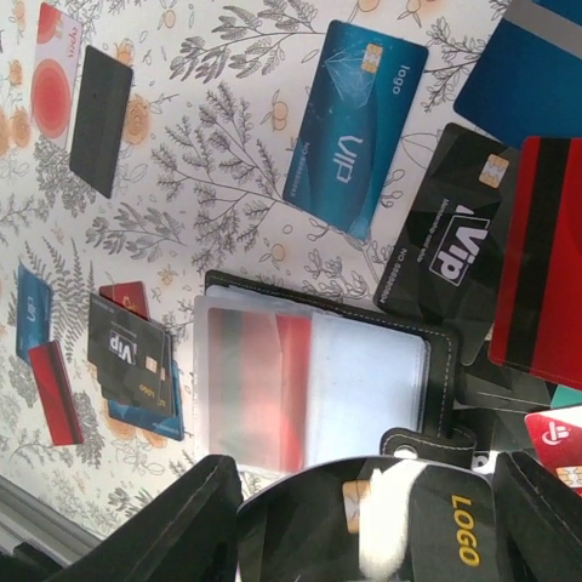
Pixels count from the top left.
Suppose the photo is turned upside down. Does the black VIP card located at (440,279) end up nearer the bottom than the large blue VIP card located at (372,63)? no
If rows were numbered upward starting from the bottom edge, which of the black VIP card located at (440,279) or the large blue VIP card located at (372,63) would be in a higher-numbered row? the large blue VIP card
